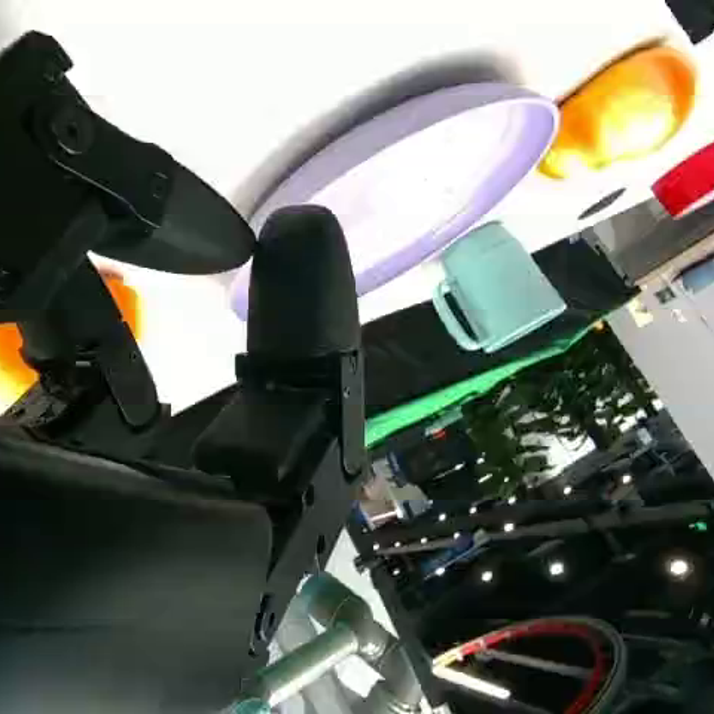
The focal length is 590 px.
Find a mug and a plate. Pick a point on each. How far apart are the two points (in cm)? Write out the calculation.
Mug: pixel (494, 281), depth: about 48.9 cm
Plate: pixel (427, 164), depth: about 31.6 cm
Gap in the image plane: about 10.8 cm
Depth gap = 48.9 - 31.6 = 17.3 cm
Straight-line distance = sqrt(gap in the image plane^2 + depth gap^2) = sqrt(10.8^2 + 17.3^2) = 20.4 cm
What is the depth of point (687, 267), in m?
1.92
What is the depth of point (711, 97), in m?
0.47
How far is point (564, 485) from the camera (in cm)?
426.7
